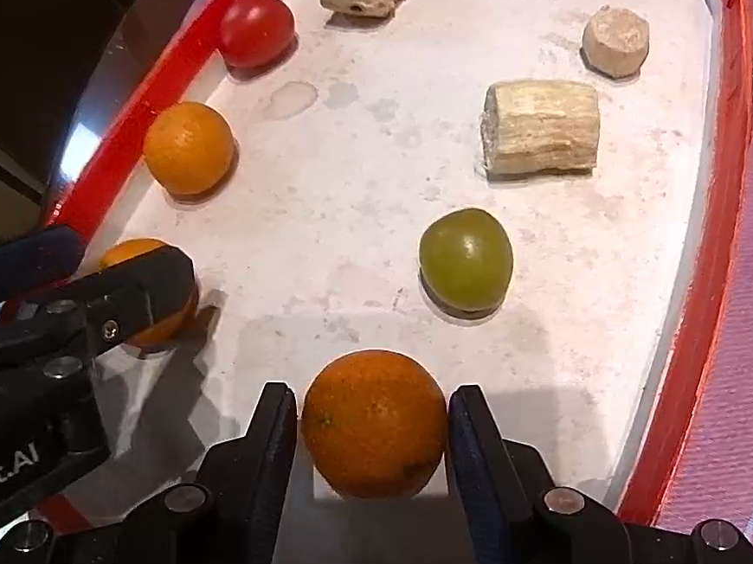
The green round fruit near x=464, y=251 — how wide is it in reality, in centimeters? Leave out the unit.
2.5

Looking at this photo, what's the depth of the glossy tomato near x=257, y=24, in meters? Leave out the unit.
0.195

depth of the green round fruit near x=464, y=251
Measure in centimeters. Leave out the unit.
13.5

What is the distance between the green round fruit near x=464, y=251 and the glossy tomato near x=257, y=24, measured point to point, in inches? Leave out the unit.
5.1

